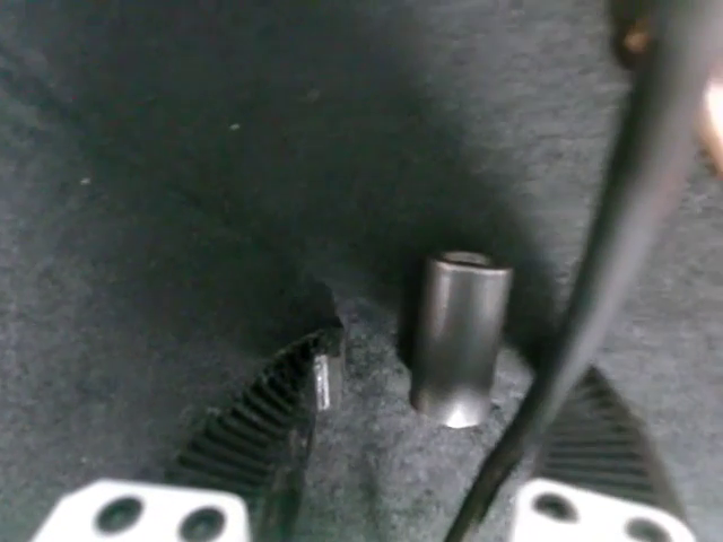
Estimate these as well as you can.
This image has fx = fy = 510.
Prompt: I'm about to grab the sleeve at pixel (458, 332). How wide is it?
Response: 1.6 cm

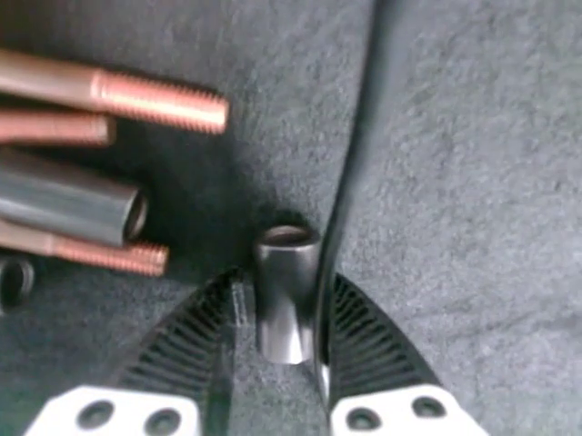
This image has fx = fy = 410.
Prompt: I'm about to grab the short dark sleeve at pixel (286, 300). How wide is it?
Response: 1.5 cm

